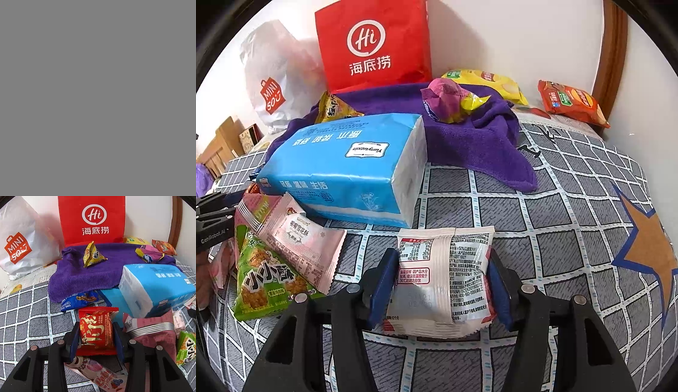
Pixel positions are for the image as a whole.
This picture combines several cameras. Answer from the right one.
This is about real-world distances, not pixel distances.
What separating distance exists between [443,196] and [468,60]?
382 millimetres

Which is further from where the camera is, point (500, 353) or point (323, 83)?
point (323, 83)

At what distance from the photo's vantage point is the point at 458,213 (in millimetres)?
147

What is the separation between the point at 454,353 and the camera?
81mm

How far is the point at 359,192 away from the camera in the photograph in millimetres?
105

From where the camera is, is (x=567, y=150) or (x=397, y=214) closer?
(x=397, y=214)

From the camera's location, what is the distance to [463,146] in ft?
0.547

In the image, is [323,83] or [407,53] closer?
[407,53]

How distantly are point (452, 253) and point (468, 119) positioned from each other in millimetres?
191

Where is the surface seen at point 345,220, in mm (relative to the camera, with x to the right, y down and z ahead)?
(-79, 12, 139)

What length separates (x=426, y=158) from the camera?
0.582ft

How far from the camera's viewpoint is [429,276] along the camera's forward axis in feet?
0.324

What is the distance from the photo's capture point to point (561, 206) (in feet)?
0.466

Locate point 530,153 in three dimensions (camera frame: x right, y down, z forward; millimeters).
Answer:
(105, -62, 194)

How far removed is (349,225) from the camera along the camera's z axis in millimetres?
139

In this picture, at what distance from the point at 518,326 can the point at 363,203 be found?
0.361ft

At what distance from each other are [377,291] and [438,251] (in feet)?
0.146

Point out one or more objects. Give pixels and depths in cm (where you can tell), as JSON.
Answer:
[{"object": "white snack packet", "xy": [442, 277], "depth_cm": 9.8}, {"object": "blue tissue pack", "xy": [347, 162], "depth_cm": 10.2}, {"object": "green snack bag", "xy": [261, 286]}, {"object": "pink packet", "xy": [292, 238], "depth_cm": 10.5}]
